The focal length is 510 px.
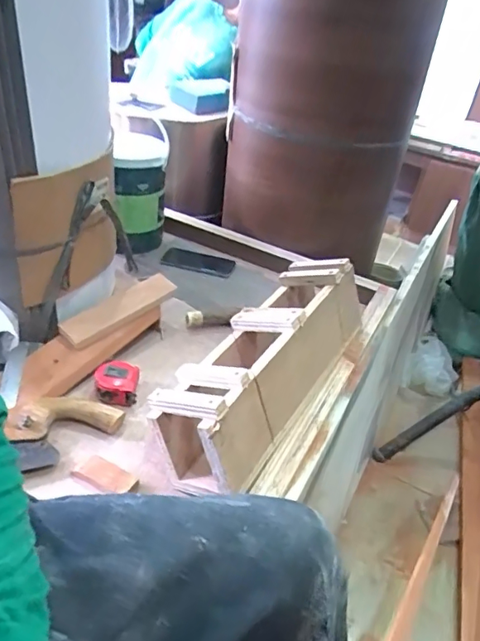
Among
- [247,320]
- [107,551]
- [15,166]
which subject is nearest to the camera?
[107,551]

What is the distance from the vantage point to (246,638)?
0.399m

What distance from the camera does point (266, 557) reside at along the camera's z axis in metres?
0.407

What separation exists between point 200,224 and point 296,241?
0.917 ft

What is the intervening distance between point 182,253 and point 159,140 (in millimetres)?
240

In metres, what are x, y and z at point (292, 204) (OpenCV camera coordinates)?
(0.127, -0.280, 1.217)

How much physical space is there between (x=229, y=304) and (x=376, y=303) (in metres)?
0.291

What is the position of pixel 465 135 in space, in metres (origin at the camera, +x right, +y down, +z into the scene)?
(0.738, -0.605, 1.654)

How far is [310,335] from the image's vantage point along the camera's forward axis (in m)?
0.738

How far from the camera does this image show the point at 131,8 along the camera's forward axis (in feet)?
6.650

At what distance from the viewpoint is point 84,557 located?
39.6cm

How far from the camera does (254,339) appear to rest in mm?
731

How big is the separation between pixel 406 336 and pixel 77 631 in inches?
44.25

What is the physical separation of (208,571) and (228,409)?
0.197 metres

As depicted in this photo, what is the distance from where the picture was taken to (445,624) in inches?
34.89

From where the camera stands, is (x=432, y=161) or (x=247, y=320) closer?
(x=247, y=320)

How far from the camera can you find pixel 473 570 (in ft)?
3.097

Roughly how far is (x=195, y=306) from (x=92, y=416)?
1.188ft

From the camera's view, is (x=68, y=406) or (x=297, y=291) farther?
(x=297, y=291)

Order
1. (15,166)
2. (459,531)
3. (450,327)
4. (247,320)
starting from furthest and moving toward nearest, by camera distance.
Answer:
(450,327) > (459,531) > (247,320) > (15,166)

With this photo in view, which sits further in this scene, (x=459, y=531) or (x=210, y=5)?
(x=210, y=5)

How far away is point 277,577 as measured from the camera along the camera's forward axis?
0.402m

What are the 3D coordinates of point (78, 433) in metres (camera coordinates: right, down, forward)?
(-0.224, 0.156, 0.700)
